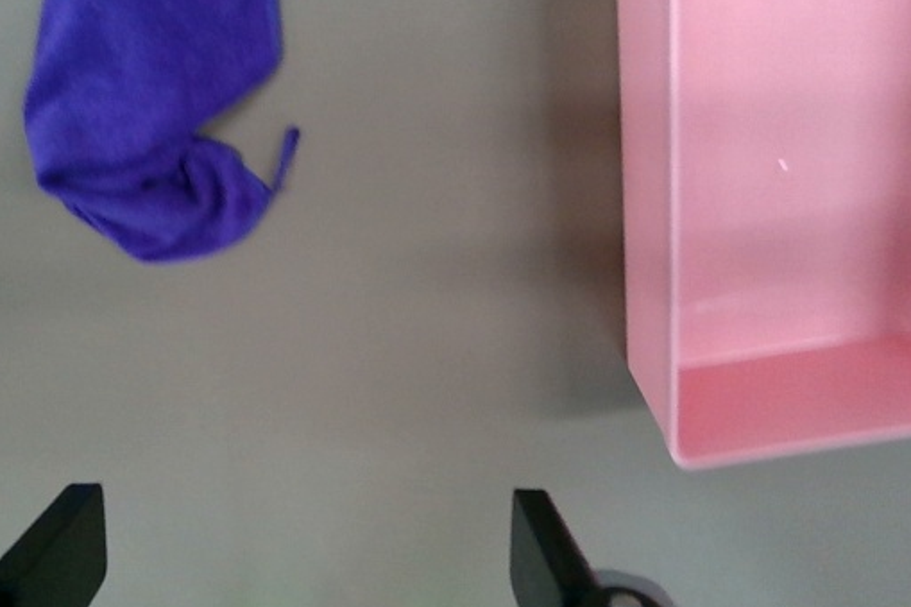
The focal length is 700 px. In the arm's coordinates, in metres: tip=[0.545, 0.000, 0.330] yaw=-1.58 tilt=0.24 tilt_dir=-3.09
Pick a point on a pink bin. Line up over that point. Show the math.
Pink bin: pixel (775, 45)
Spot straight below the gripper: (331, 167)
Error right in the image: about 0.294 m
Error up in the image: about 0.079 m
Image right, in the arm's axes = (cos(yaw), sin(yaw)) = (cos(-1.58), sin(-1.58)) = (-0.009, -1.000)
Image up, in the arm's axes = (-sin(yaw), cos(yaw)) = (1.000, -0.009)
Move = error right * image right + error up * image up = 0.294 * (-0.009, -1.000) + 0.079 * (1.000, -0.009) = (0.076, -0.295) m
Target = tip + move = (0.545, 0.000) + (0.076, -0.295) = (0.621, -0.295) m
Distance to move = sqrt(0.076^2 + (-0.295)^2) = 0.305 m
Lined up before the move (within 0.02 m)? 0.305 >= 0.02, so no
